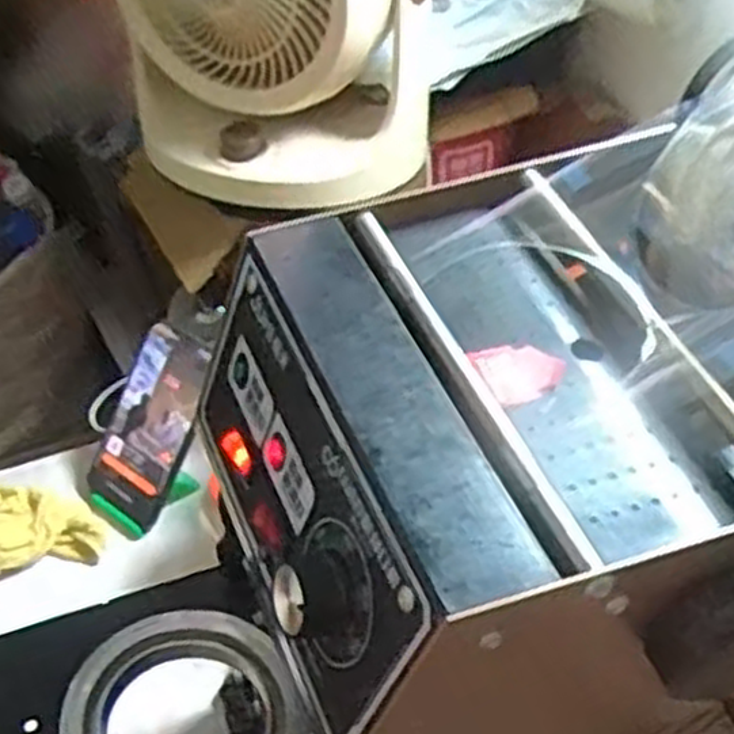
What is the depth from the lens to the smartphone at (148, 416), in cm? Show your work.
Edge pixels: (189, 333), (111, 524)
True span across the view ≈ 17.0 cm
Span in the image = √((189 − 111)² + (524 − 333)²) = 206 px
Focal length ≈ 1000 px
Depth = focal length × true span / span in the image = 1000 × 17.0 / 206 = 82.5 cm
